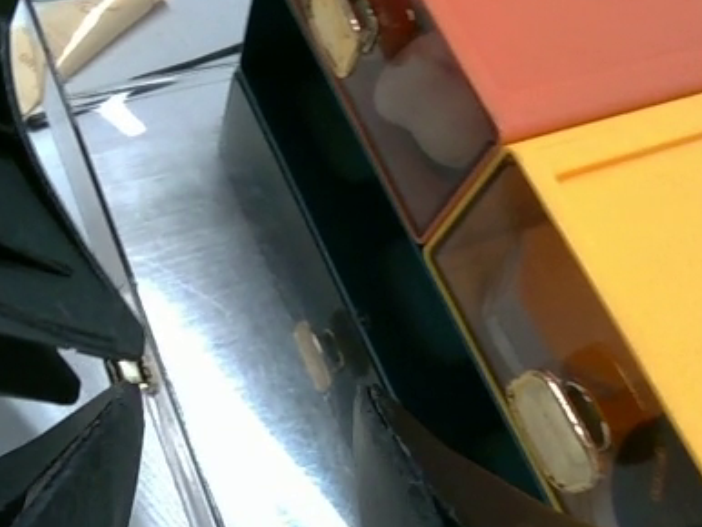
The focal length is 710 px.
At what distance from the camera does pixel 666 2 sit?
0.278 metres

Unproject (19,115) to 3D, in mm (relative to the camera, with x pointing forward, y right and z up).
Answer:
(228, -109, 49)

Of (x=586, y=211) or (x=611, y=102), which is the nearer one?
(x=586, y=211)

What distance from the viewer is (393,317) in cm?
33.1

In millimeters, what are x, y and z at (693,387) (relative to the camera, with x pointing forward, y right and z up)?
(206, 95, -35)

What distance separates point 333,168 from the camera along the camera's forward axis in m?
0.339

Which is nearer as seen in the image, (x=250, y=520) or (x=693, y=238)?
(x=693, y=238)

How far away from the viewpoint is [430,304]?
297 millimetres

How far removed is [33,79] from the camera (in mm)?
450

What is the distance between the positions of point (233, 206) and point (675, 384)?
1.014 ft

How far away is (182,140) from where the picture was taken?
1.541ft

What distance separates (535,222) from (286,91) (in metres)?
0.176

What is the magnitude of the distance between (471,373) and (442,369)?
23 mm

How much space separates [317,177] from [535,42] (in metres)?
0.135

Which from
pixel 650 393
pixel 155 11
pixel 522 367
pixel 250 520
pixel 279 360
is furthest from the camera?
pixel 155 11

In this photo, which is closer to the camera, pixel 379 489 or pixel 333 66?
pixel 379 489

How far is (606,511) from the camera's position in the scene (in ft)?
0.755

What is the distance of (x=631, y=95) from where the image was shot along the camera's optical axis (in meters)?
0.251

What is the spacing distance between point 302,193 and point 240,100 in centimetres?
7.6

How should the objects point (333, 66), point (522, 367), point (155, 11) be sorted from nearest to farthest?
1. point (522, 367)
2. point (333, 66)
3. point (155, 11)

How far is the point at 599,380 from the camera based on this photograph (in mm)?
222

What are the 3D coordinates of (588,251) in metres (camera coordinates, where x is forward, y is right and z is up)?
(0.217, 0.069, 0.003)

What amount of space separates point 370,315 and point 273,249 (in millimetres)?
94
